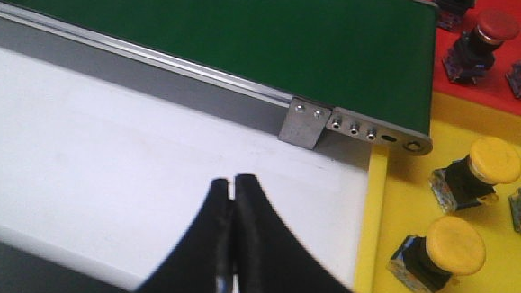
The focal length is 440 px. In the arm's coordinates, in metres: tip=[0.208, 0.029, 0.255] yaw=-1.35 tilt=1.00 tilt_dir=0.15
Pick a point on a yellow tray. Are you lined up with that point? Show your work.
Yellow tray: at (395, 231)
Going straight down, the gripper lands: below the image
Error right in the image ≈ 0.153 m
Error up in the image ≈ 0.080 m
Image right, in the arm's axes = (cos(yaw), sin(yaw)) = (cos(-1.35), sin(-1.35)) = (0.219, -0.976)
Image up, in the arm's axes = (-sin(yaw), cos(yaw)) = (0.976, 0.219)
Move = error right × image right + error up × image up = 0.153 × (0.219, -0.976) + 0.080 × (0.976, 0.219) = (0.112, -0.132) m
New position = tip + move = (0.208, 0.029) + (0.112, -0.132) = (0.320, -0.103) m
Length of the move = √(0.112² + (-0.132)²) = 0.173 m
Lined up (within 0.02 m)? 0.173 ≥ 0.02, so no
